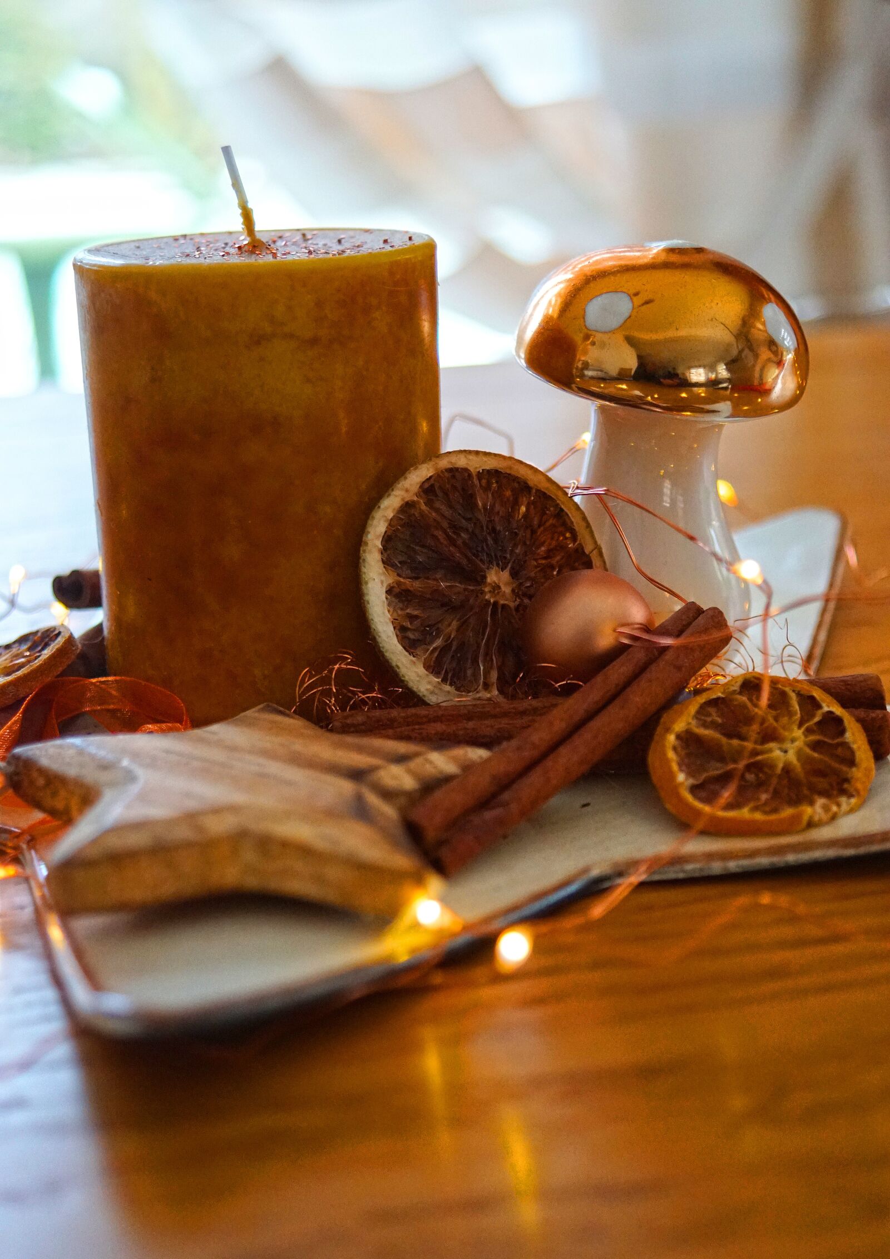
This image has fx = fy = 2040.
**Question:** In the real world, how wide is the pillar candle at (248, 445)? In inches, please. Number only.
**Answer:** 2.7

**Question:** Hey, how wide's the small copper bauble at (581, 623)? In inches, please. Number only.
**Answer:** 1.0

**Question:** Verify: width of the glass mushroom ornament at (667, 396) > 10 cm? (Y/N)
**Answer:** N

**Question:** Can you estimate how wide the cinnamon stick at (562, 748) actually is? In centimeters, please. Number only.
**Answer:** 1.2

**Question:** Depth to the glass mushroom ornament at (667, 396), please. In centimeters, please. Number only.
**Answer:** 41.8

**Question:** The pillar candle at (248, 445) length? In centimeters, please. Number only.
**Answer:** 9.9

